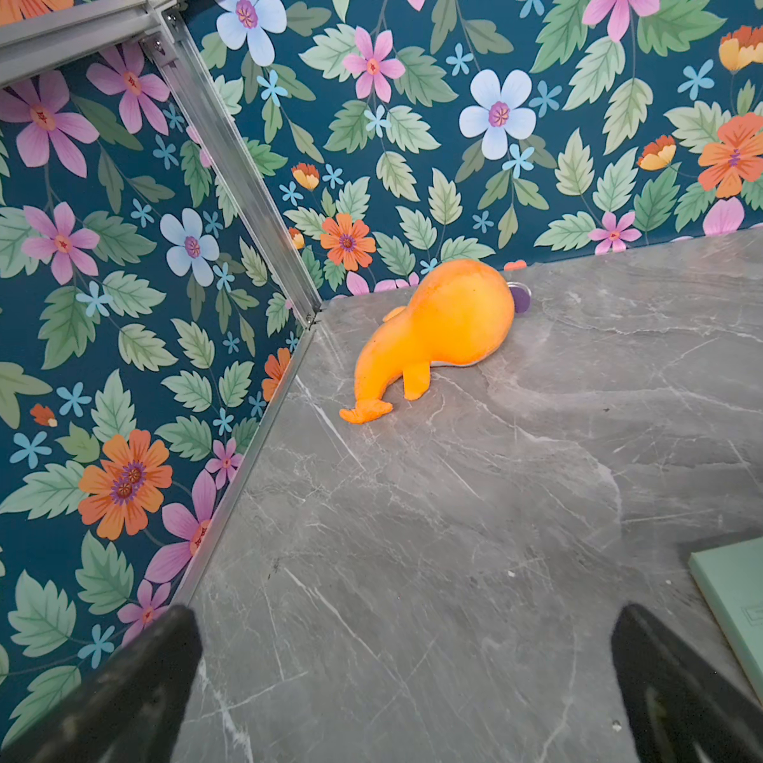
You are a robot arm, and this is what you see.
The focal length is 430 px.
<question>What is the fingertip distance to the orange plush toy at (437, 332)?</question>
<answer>roughly 38.0 centimeters</answer>
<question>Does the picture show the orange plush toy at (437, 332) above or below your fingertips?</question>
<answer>above</answer>
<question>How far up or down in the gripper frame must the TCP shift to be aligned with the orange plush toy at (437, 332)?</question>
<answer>down by 7.4 centimeters</answer>
